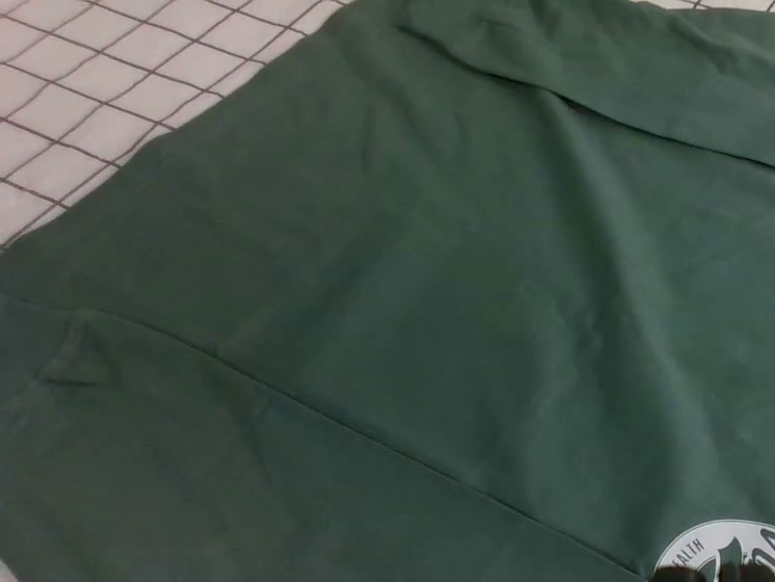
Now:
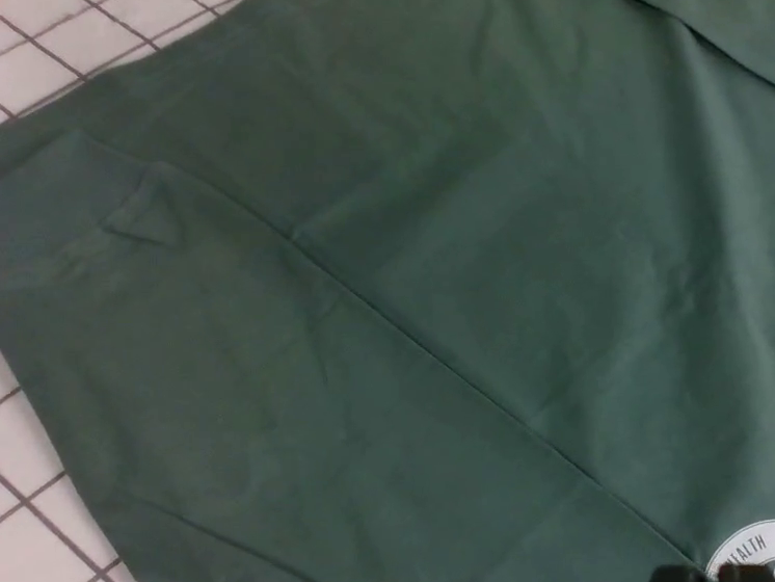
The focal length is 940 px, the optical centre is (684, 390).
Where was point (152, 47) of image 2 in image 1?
[61, 207]
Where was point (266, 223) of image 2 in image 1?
[192, 347]
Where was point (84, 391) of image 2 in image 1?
[43, 534]
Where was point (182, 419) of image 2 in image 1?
[139, 541]
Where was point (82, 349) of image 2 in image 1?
[35, 496]
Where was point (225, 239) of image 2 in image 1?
[156, 369]
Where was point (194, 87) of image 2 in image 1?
[106, 236]
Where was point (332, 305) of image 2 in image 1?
[265, 409]
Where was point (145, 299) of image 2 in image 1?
[88, 439]
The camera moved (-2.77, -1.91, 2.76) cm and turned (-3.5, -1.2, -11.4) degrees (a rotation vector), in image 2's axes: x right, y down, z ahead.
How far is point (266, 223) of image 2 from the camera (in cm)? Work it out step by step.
Match in image 1: (192, 347)
Lens distortion: small
Without the rotation = (192, 347) rotated by (3.5, 1.2, 11.4) degrees = (237, 196)
Parallax in x = 237 - 266 = -29 px
Pixels from centre = 237 - 684 = -447 px
Depth = (focal length · move right - pixels from centre · move ahead) / parallax = (940 · (-2.77) - (-447) · 2.76) / (-29) = (-2603.8 - (-1233.72)) / (-29) = -1370.08 / (-29) = 47.2 cm
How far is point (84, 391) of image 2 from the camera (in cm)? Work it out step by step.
Match in image 1: (43, 534)
Lens distortion: small
Without the rotation = (43, 534) rotated by (3.5, 1.2, 11.4) degrees = (64, 350)
Parallax in y = 350 - 391 = -41 px
Pixels from centre = 350 - 390 = -40 px
Depth = (focal length · move down - pixels from centre · move ahead) / parallax = (940 · (-1.91) - (-40) · 2.76) / (-41) = (-1795.4 - (-110.4)) / (-41) = -1685 / (-41) = 41.1 cm
